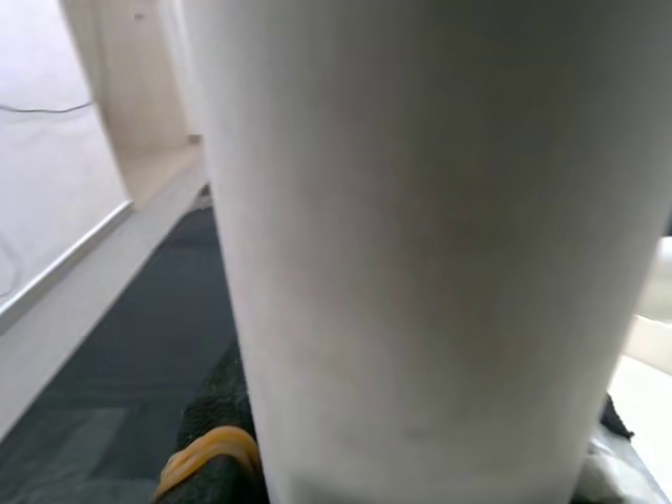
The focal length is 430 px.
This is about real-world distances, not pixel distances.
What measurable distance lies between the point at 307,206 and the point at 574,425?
1.79 inches

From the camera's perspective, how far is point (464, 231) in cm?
3.7

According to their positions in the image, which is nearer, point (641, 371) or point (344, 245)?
point (344, 245)

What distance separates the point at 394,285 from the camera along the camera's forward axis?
0.129ft

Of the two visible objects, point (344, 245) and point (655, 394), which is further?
point (655, 394)

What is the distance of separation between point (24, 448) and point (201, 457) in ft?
0.843

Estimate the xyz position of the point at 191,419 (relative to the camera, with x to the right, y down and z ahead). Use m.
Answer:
(-0.023, 0.028, 0.067)

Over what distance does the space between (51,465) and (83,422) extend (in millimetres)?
27

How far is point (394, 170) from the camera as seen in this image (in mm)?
35

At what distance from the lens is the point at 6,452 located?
0.243 meters

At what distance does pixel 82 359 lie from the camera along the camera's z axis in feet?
0.986

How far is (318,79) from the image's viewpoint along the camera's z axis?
0.107ft

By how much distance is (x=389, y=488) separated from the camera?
0.176ft

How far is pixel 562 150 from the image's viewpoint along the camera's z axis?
0.035m

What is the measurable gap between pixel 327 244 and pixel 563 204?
21mm

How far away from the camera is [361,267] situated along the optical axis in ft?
0.128

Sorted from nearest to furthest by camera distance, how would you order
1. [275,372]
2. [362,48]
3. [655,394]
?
[362,48] < [275,372] < [655,394]

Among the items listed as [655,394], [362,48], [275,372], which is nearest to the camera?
[362,48]

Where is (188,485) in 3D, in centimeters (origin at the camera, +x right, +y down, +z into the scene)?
(-2.1, 3.5, 6.0)

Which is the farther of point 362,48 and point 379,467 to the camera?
point 379,467

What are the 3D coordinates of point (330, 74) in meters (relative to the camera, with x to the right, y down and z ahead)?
(0.000, -0.013, 0.032)
